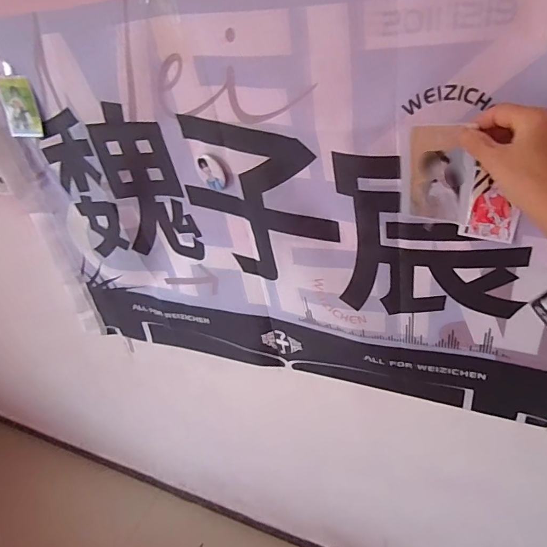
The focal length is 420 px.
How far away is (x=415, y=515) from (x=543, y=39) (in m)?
1.25

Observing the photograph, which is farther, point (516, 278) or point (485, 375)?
point (485, 375)

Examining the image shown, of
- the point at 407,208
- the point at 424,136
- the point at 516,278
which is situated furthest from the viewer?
the point at 516,278

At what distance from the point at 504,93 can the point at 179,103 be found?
1.381 feet

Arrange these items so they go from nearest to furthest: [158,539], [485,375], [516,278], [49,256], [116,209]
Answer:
[516,278]
[485,375]
[116,209]
[49,256]
[158,539]

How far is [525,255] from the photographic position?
0.49m

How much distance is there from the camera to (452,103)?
436mm

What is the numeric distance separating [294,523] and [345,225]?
114.0cm

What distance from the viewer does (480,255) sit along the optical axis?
0.52 metres

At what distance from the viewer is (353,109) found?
0.49 metres

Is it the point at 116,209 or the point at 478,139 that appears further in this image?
the point at 116,209

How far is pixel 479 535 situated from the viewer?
1131mm

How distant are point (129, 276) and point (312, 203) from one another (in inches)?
18.96

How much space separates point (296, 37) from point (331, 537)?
1357 millimetres

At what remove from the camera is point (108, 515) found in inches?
68.34

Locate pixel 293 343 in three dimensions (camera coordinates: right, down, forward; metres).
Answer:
(0.042, 0.136, 0.804)

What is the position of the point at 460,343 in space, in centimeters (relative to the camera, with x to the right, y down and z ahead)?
(28.8, 10.9, 61.0)

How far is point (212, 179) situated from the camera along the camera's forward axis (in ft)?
2.15

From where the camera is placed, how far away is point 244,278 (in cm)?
75.5

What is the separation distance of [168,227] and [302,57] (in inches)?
15.54

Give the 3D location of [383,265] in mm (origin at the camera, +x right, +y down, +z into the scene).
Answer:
(163, -10, 602)

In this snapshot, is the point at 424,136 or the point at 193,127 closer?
the point at 424,136

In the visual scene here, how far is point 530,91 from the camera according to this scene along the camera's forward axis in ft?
1.31
